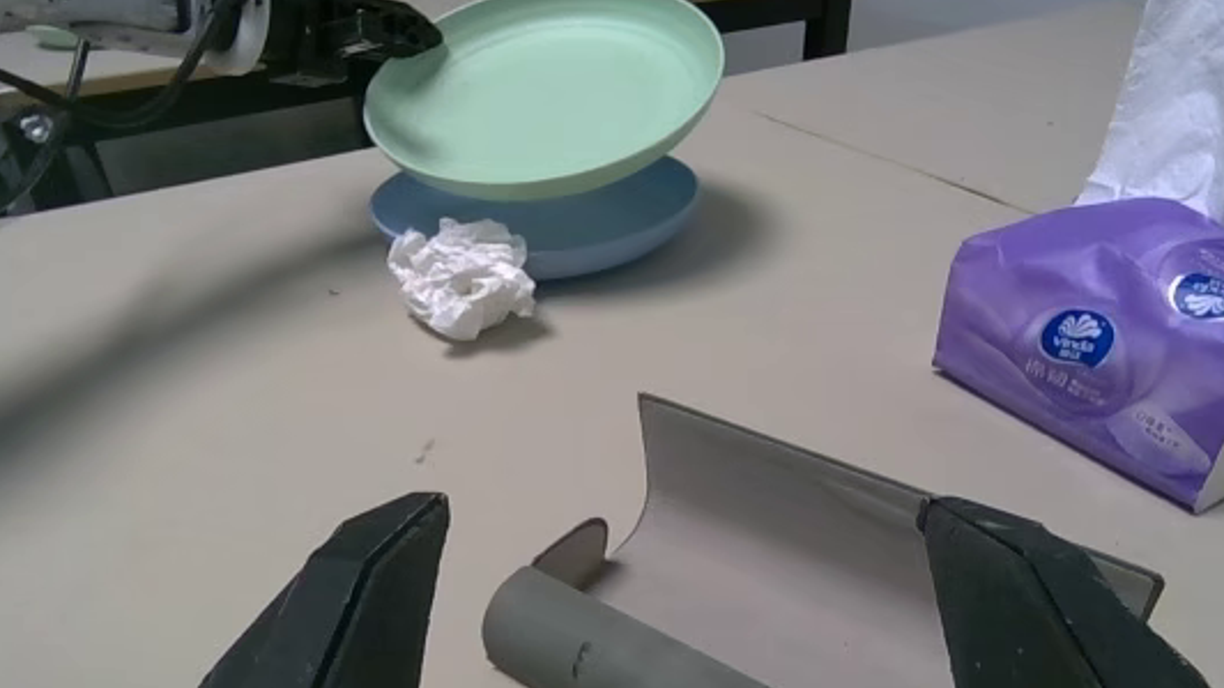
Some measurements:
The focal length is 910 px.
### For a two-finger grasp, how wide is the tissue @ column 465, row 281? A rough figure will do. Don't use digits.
six centimetres

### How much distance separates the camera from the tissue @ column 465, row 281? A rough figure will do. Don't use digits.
forty-two centimetres

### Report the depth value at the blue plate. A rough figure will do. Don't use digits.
fifty centimetres

